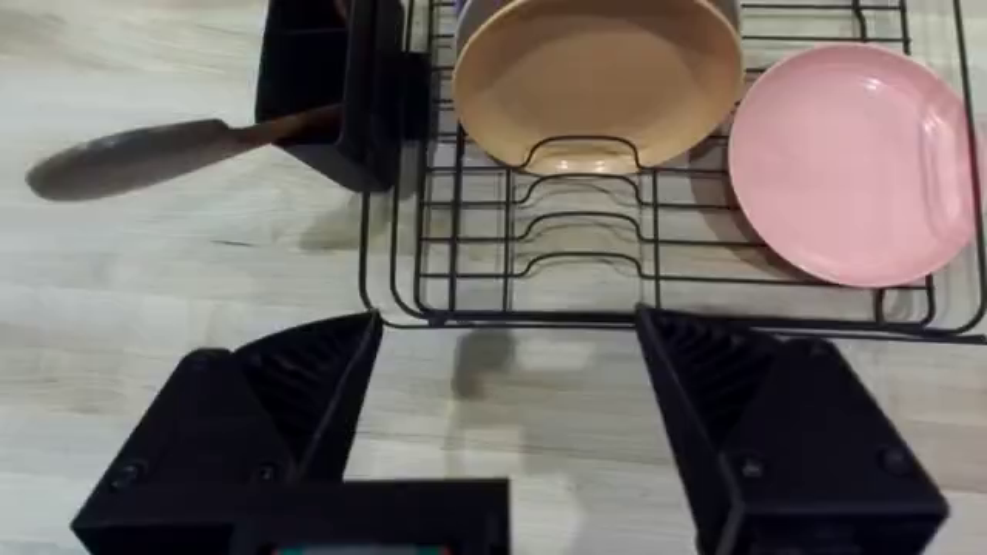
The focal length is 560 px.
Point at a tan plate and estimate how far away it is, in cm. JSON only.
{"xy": [594, 70], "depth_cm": 35.6}
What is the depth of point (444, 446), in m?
0.41
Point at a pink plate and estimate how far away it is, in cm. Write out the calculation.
Pixel: (856, 154)
Endpoints: (852, 43), (852, 285)
Apparent size = 285 - 43 = 242 px
Actual size: about 17.6 cm
Depth = focal length * actual size / apparent size = 560 * 17.6 / 242 = 40.7 cm
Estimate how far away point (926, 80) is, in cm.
40.4
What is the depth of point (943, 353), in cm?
40.9
